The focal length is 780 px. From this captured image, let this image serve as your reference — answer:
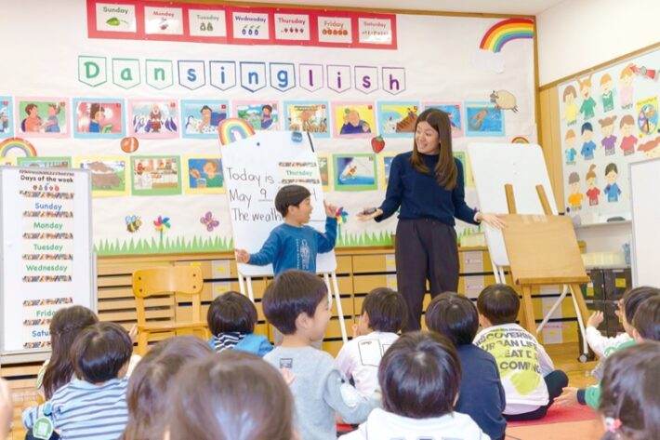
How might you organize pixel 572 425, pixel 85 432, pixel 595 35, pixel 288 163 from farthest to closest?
pixel 595 35 → pixel 288 163 → pixel 572 425 → pixel 85 432

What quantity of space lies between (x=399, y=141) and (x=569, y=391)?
4.27 metres

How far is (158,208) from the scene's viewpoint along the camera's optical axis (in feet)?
19.2

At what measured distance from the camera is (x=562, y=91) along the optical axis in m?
6.52

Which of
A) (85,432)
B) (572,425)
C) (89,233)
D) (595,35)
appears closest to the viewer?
(85,432)

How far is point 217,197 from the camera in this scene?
19.7ft

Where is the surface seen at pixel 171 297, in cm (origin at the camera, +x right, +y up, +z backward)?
(-114, -56, -563)

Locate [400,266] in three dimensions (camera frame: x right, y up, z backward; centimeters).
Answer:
(38, -25, -423)

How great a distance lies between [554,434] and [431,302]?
0.97 meters

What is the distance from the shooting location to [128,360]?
2.28 metres

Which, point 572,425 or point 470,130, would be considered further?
point 470,130

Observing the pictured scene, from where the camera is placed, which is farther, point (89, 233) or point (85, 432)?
point (89, 233)

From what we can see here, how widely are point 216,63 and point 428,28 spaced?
1826 millimetres

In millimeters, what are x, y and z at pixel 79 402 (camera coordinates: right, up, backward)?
(-673, -489, -2098)

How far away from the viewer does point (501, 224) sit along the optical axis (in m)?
4.81

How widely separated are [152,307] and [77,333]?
284 cm

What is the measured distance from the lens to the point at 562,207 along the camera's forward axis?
21.7 feet

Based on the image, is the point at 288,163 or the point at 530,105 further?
the point at 530,105

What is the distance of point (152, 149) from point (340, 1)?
6.26 ft

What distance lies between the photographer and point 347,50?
6.41m

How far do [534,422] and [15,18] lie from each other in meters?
4.49

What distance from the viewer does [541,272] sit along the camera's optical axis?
5117 mm

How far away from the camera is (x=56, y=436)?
2.50 metres
